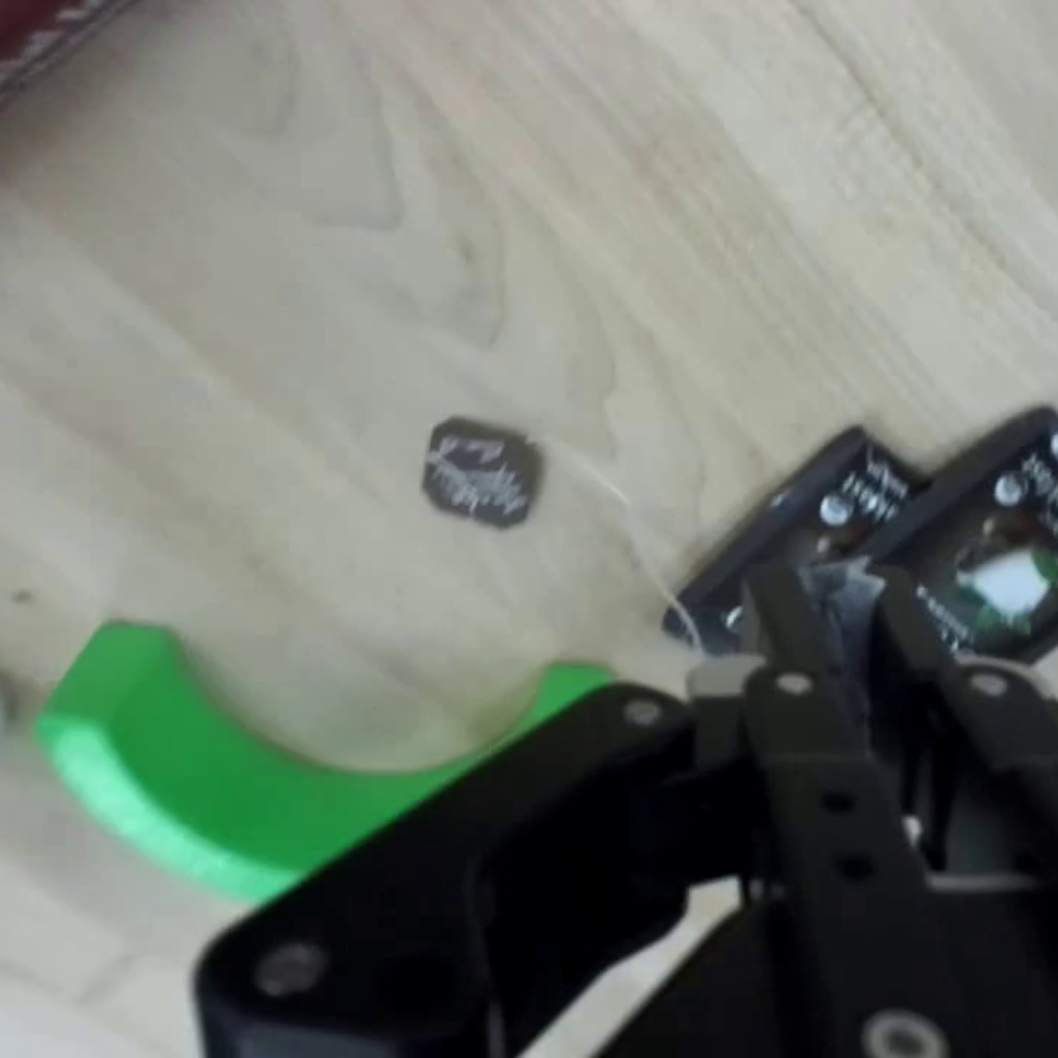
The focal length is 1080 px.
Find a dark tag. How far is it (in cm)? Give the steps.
Pixel: (485, 473)
Endpoints: (424, 455), (538, 489)
Apparent size = √((538 − 424)² + (489 − 455)²) = 119 px
Actual size ≈ 2.9 cm
Distance from the camera = focal length × actual size ÷ apparent size = 1080 × 2.9 ÷ 119 = 26.3 cm
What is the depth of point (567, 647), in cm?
29.9
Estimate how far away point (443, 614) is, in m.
0.295
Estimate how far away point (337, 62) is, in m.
0.218
